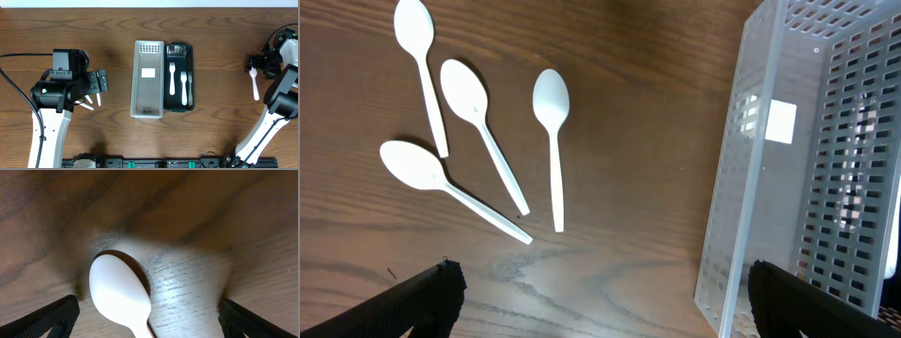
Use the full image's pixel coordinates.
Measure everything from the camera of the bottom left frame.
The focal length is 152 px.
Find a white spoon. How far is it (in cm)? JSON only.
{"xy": [120, 292], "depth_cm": 8.6}
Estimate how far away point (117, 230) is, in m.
0.075
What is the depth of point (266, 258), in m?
0.079
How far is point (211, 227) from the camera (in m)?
0.072
